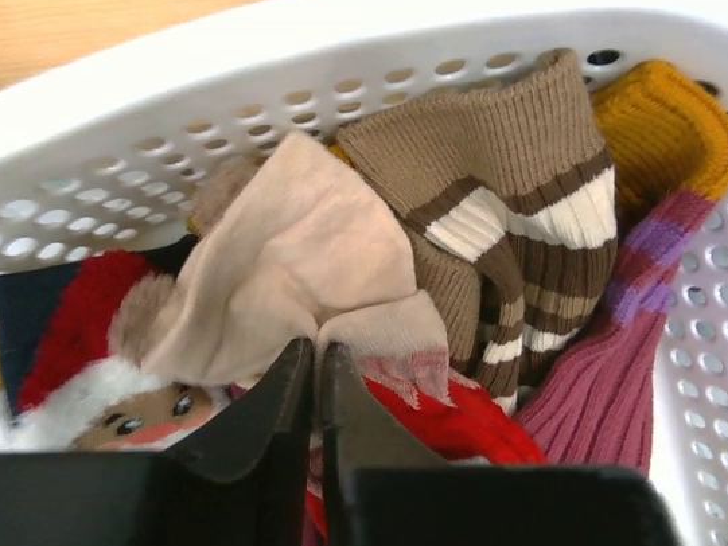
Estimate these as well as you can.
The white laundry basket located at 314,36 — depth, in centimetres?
9.7 cm.

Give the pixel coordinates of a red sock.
447,418

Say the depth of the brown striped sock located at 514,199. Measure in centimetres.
13.5 cm.

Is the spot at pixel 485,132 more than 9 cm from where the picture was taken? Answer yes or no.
Yes.

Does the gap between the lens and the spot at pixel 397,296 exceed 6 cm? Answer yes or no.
Yes.

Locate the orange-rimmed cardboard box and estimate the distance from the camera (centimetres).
Not visible.

